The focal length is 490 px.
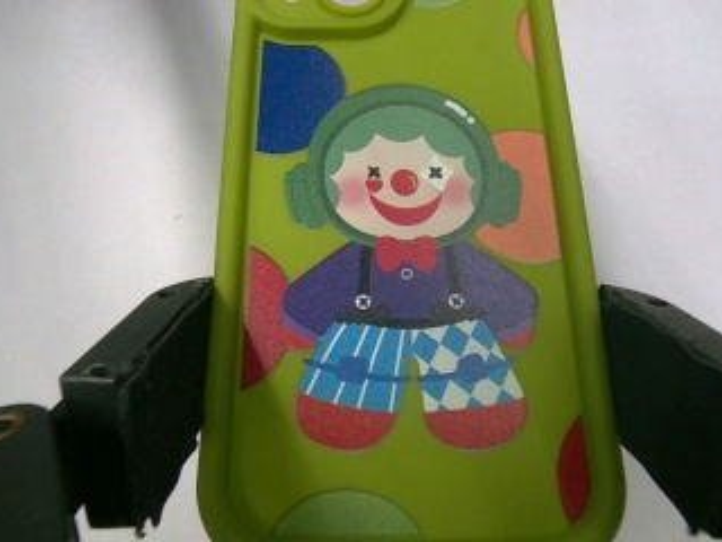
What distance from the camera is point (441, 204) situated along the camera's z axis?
8.9cm

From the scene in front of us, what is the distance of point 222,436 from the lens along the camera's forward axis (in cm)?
7.9

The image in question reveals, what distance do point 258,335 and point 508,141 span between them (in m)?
0.058

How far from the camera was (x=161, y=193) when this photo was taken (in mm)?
181

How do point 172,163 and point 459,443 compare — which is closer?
point 459,443

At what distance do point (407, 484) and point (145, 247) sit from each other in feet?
0.441

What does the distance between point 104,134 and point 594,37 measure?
20.8cm

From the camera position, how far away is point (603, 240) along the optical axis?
18.0 centimetres

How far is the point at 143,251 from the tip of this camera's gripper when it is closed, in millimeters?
105

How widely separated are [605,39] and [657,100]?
0.117ft

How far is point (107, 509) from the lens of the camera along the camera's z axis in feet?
0.203

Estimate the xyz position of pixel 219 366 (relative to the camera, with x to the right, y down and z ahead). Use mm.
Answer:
(-24, 16, 81)

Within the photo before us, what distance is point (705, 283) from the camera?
0.574 feet

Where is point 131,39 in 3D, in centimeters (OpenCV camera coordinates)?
(-9.7, -9.8, 20.5)

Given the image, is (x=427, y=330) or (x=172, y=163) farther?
(x=172, y=163)

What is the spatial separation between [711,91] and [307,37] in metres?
0.191

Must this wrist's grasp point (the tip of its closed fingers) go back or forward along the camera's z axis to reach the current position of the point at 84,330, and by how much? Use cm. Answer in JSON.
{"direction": "forward", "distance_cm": 5.1}

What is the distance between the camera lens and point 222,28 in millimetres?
208

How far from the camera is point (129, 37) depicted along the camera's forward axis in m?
0.205

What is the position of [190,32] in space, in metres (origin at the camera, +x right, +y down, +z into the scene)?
(-0.073, -0.102, 0.207)

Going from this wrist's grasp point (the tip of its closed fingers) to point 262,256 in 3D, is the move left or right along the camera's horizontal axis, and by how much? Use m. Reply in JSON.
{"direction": "left", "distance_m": 0.025}

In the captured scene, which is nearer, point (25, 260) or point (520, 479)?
point (520, 479)

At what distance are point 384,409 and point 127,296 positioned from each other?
12.2 centimetres

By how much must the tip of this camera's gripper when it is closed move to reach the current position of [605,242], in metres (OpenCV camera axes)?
(0.082, -0.017, 0.067)

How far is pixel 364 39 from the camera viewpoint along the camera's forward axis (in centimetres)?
9.8
